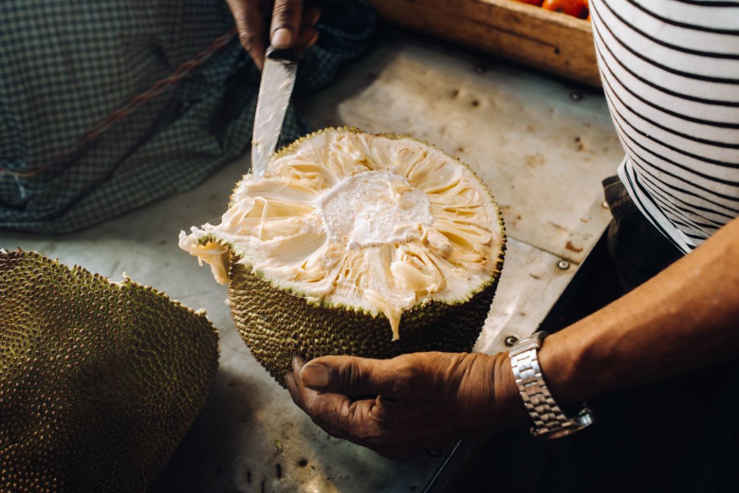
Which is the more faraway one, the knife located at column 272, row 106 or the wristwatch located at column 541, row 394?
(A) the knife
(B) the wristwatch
A
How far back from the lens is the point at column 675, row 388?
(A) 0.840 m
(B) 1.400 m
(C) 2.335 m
A
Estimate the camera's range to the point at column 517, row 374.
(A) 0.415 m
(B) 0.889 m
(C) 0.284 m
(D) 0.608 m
D
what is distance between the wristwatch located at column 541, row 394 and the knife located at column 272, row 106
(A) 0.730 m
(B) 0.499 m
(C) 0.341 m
C
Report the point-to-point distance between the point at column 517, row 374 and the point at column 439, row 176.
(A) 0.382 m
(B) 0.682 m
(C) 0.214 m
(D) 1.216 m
C
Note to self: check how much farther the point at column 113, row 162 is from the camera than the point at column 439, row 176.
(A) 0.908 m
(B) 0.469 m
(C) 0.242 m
C
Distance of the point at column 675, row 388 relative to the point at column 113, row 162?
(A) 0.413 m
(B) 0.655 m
B
